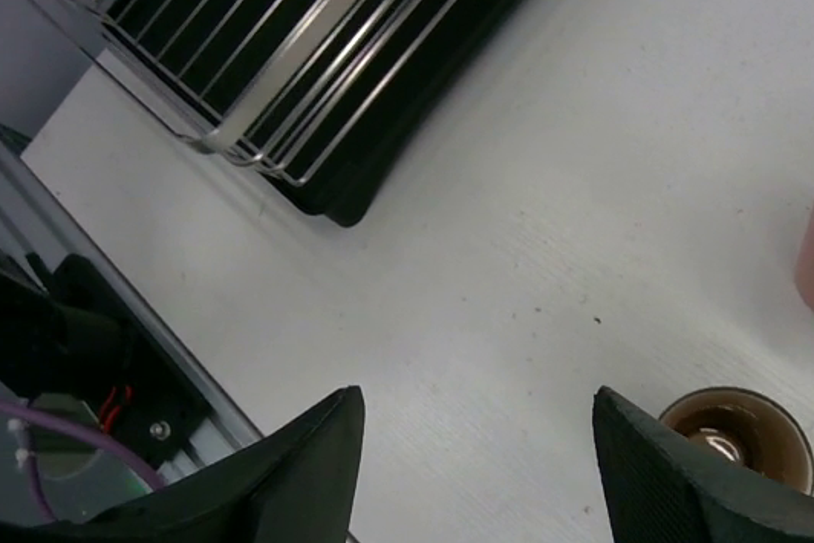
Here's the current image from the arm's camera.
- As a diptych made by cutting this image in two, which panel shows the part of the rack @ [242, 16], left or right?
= left
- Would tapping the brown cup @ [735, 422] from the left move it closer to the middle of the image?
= no
